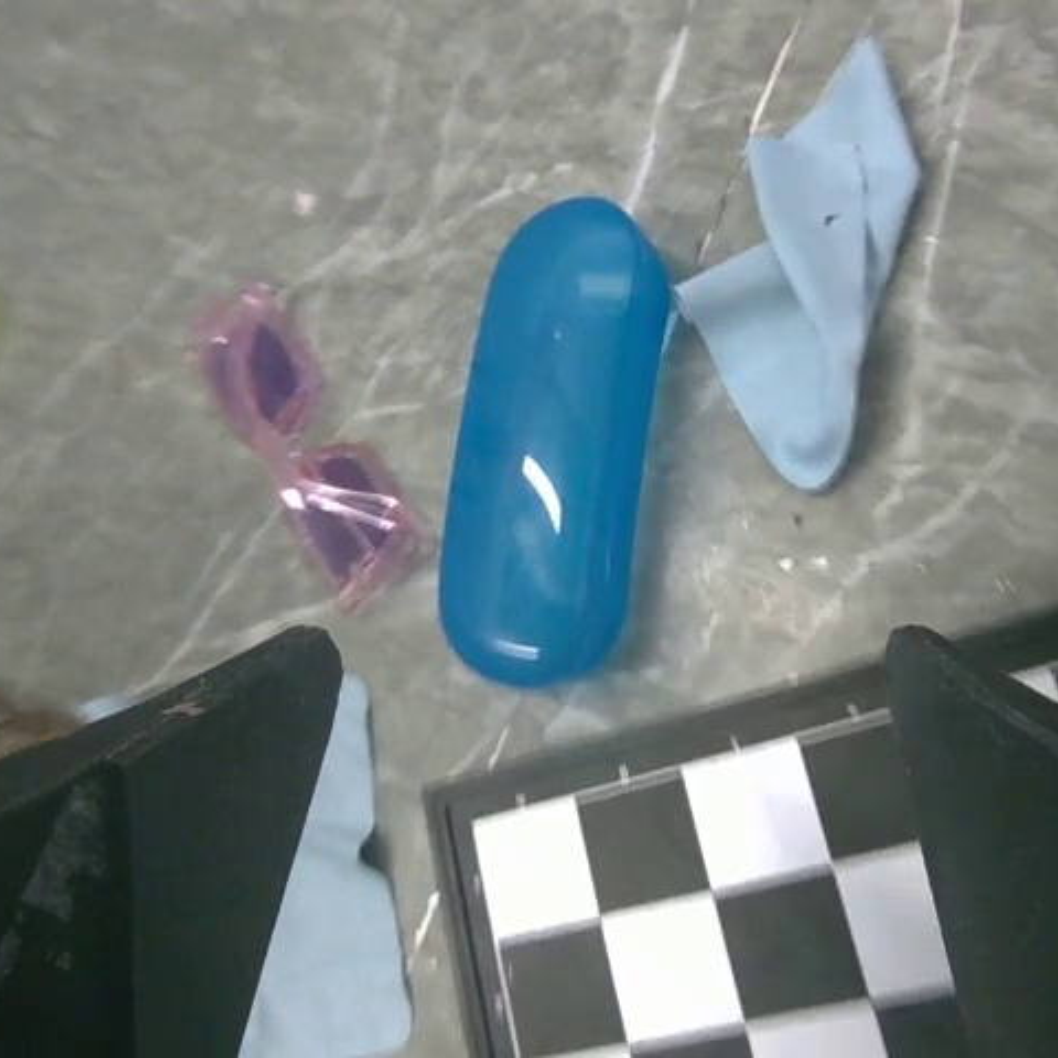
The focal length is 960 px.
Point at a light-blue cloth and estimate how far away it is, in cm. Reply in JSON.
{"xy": [781, 303], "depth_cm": 31.2}
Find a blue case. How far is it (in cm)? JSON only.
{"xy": [578, 296], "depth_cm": 30.4}
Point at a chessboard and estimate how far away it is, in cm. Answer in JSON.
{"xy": [688, 893], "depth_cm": 27.4}
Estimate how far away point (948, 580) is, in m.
0.29
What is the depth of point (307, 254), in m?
0.40
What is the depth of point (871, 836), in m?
0.26
